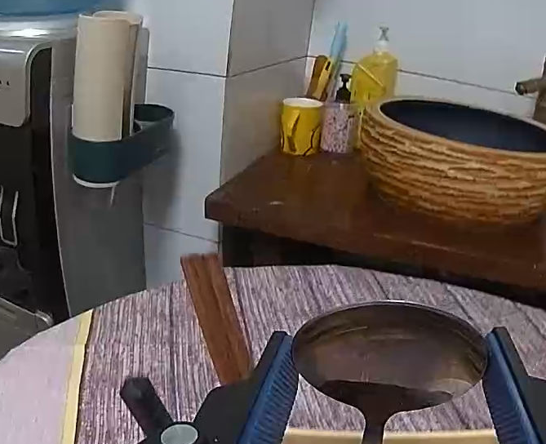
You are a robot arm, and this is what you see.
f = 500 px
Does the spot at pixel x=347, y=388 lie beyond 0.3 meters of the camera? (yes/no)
No
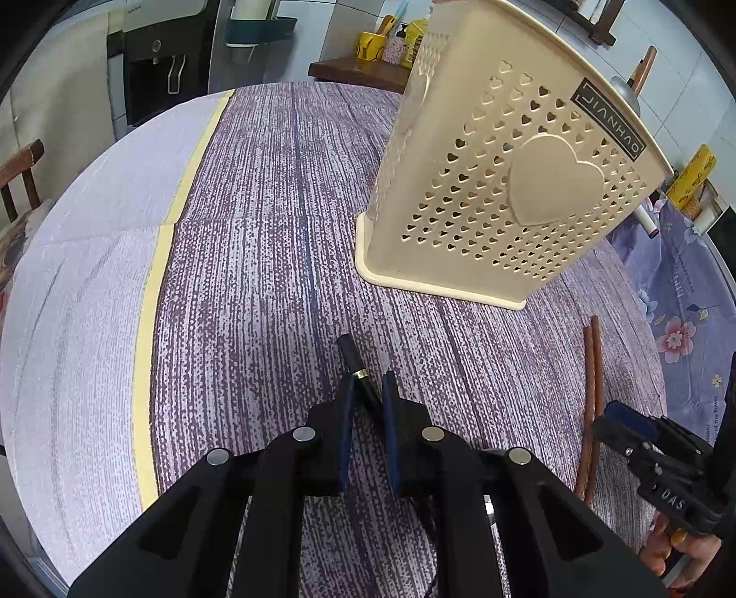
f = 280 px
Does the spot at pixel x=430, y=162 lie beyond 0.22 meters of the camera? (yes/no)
No
